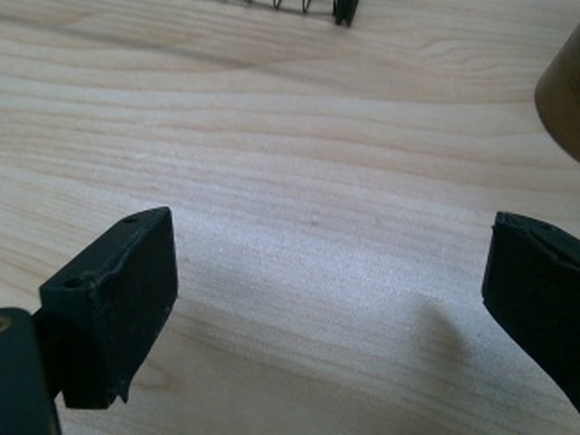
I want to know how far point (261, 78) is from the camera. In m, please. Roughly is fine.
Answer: About 0.16m.
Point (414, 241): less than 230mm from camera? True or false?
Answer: True.
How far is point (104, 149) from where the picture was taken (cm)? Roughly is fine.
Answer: About 14cm.
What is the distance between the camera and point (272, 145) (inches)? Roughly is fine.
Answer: About 6in.
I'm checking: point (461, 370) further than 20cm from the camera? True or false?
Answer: False.
